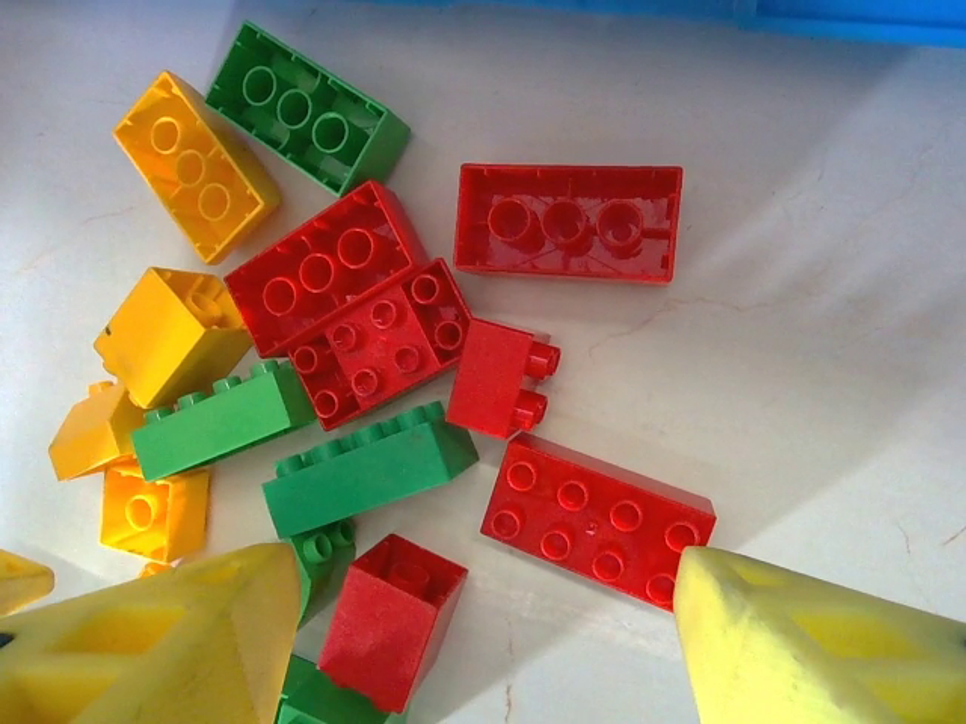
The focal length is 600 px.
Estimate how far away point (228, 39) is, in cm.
22.4
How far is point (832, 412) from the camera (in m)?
0.174
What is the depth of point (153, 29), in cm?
23.3
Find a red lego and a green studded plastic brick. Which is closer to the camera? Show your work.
Red lego: at (615, 527), depth ≈ 17.0 cm
Green studded plastic brick: at (304, 112), depth ≈ 19.9 cm
Comparison: 17.0 < 19.9
Answer: red lego
